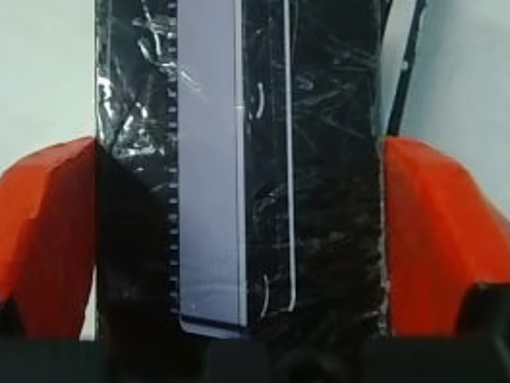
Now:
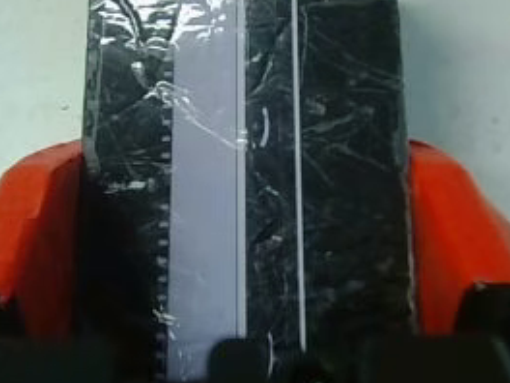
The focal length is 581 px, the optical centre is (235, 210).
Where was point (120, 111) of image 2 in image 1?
moved
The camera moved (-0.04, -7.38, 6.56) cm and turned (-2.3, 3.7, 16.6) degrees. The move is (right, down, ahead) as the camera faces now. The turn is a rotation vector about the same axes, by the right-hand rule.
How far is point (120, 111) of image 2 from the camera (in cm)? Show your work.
In image 1: it moved, so can't triangulate
Estimated depth ≈ 11.7 cm
